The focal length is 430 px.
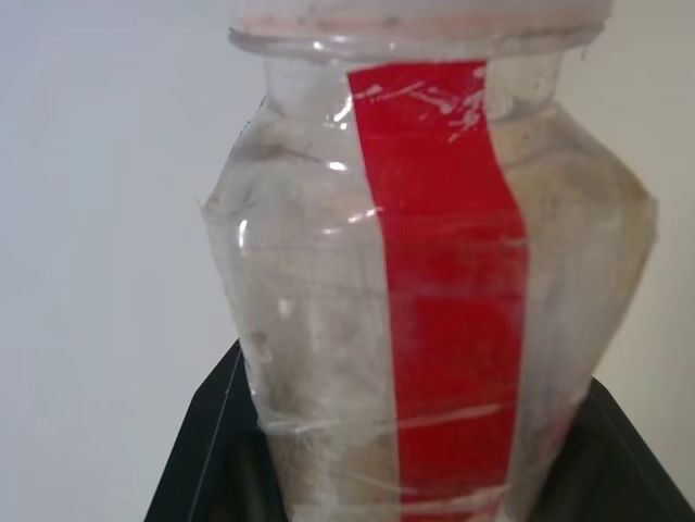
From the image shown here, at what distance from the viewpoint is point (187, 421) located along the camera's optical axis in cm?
6.9

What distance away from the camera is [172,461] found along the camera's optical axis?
6.1 centimetres

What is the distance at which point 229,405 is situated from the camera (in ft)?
0.215

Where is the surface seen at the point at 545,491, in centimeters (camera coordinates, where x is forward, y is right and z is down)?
(7.0, 3.3, 3.8)

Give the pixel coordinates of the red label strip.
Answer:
[441, 284]

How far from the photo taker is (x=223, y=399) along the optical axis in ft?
0.219

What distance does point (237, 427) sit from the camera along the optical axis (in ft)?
0.207

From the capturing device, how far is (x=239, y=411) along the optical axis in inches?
2.56

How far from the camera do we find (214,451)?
60mm

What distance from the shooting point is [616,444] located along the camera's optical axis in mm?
65
